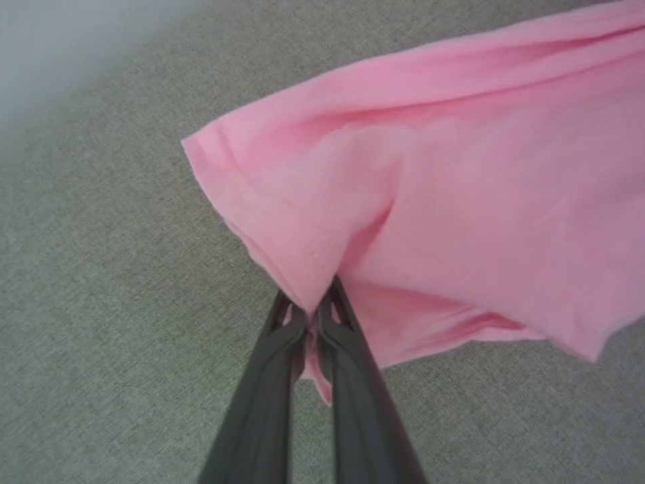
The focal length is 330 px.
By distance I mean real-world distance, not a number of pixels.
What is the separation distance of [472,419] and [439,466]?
26 mm

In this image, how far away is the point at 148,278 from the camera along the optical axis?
0.169 metres

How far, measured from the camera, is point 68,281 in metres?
0.170

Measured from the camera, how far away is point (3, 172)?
0.613 ft

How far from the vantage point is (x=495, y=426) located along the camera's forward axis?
0.153 meters

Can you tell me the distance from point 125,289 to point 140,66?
14.0 centimetres

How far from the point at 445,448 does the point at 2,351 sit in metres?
0.223

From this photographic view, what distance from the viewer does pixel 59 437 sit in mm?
154

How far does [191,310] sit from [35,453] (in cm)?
10.0

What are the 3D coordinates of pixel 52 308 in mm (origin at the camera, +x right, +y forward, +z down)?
(-139, 167, 34)

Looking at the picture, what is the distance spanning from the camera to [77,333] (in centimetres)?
16.4

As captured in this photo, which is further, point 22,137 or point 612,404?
point 22,137

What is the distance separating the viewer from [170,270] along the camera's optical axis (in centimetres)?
16.9

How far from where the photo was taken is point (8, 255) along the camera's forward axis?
174mm

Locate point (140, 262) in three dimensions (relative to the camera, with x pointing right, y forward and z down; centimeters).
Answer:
(-9.5, 17.1, 1.1)

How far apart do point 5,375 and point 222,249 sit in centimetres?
12.6

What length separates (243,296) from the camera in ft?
0.545

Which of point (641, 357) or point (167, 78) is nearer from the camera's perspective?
point (641, 357)

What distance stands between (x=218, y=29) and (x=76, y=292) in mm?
181

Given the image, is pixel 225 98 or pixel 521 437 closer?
pixel 521 437

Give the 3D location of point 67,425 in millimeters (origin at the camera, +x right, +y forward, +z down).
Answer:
(-122, 155, 88)
